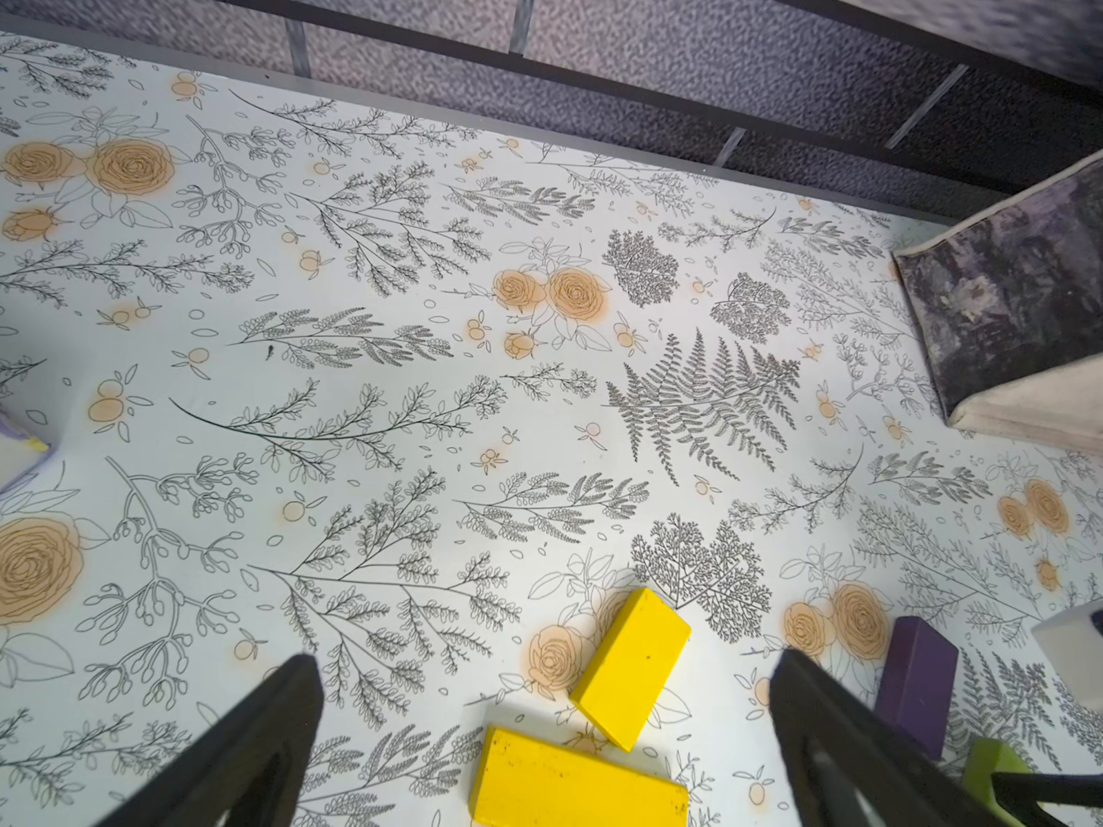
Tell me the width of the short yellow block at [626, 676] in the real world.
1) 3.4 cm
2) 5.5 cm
1
